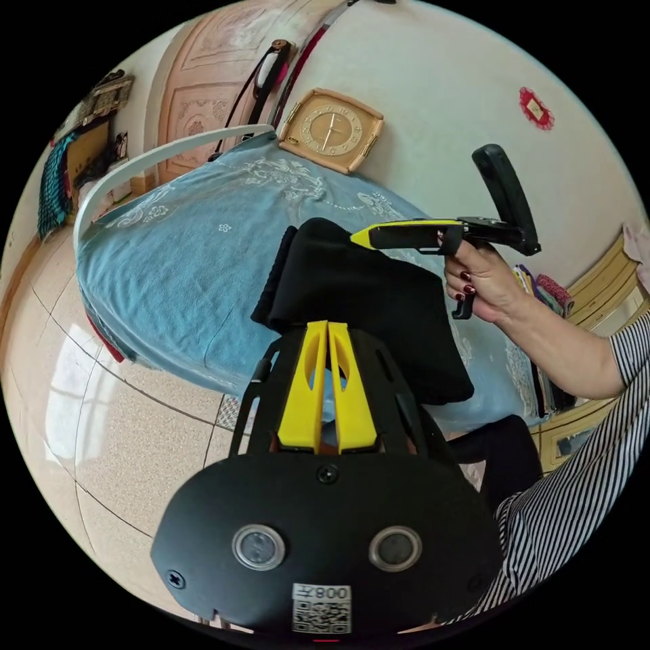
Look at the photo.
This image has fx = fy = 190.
What is the distance between the camera and the spot at pixel <469, 445>? Use cm.

63.2 cm from the camera.

is the spot at pixel <182, 440> closer than 42 cm to the camera
Reply YES or NO.

NO

In the actual world, the spot at pixel <198, 405> is how far from the spot at pixel <282, 298>? Use cm.

About 83.7 cm, straight-line.

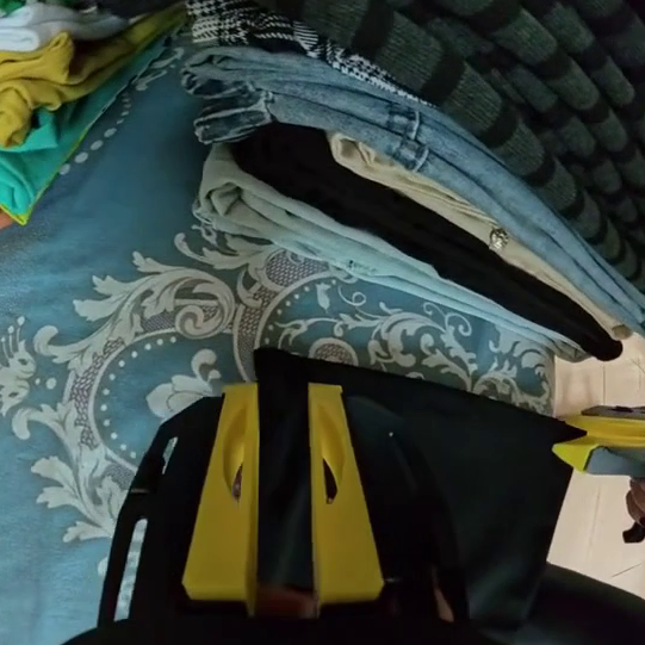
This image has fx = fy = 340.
What is the distance between the camera and the spot at pixel <525, 473>? Use cm.

28.4 cm from the camera.

is the spot at pixel <200, 214> closer than 17 cm to the camera
Reply YES or NO.

NO

In the actual world, the spot at pixel <163, 403> is how far from the spot at pixel <481, 599>? Use cm.

About 34.1 cm, straight-line.

